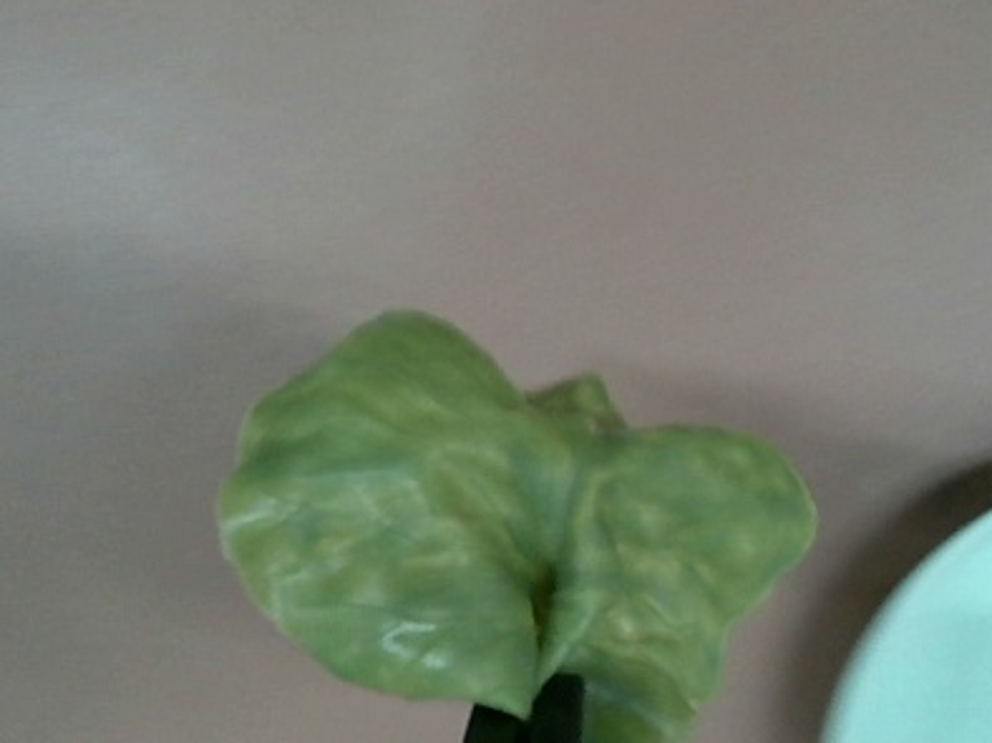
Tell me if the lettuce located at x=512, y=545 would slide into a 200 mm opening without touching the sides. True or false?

true

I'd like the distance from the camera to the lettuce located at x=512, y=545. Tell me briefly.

From the viewpoint of this photo, the lettuce located at x=512, y=545 is 5.8 in away.

